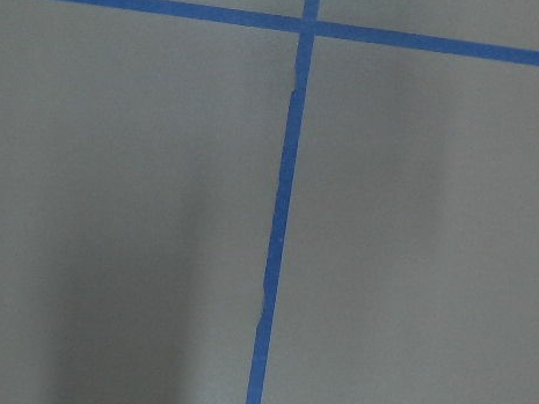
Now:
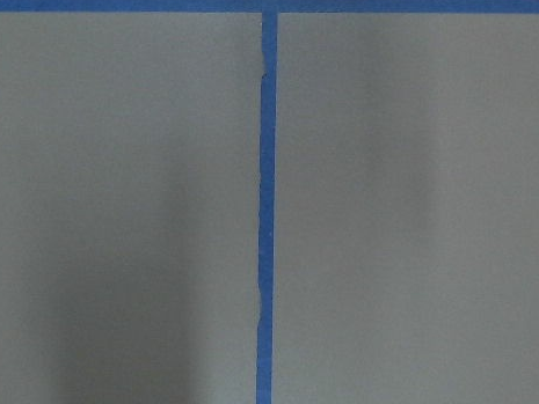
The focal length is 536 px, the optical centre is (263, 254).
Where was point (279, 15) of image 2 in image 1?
[316, 38]
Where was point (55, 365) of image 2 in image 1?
[60, 337]
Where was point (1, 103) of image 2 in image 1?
[44, 84]
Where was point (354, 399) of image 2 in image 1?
out of view
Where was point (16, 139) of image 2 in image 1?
[54, 119]
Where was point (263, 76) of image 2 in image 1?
[293, 92]
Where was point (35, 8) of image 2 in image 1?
[88, 0]
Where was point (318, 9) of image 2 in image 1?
[352, 37]
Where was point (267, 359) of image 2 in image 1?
[262, 357]
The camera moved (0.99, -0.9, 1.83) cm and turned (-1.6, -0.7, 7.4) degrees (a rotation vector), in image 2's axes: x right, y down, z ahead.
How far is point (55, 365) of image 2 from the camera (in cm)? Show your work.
In image 1: (60, 337)
Lens distortion: small
With the camera's turn undone = (60, 337) rotated by (1.6, 0.7, -7.4) degrees = (80, 346)
Shift in x = 80 − 55 = 25 px
Pixels from centre = 80 − 263 = -183 px
Depth = (focal length × move right − pixels from centre × move ahead) / shift = (536 × 0.99 − (-183) × 1.83) / 25 = (530.64 − (-334.89)) / 25 = 865.53 / 25 = 34.6 cm
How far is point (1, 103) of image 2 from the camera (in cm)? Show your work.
In image 1: (44, 84)
Lens distortion: small
With the camera's turn undone = (44, 84) rotated by (1.6, 0.7, -7.4) degrees = (29, 98)
Shift in x = 29 − 1 = 28 px
Pixels from centre = 29 − 263 = -234 px
Depth = (focal length × move right − pixels from centre × move ahead) / shift = (536 × 0.99 − (-234) × 1.83) / 28 = (530.64 − (-428.22)) / 28 = 958.86 / 28 = 34.2 cm
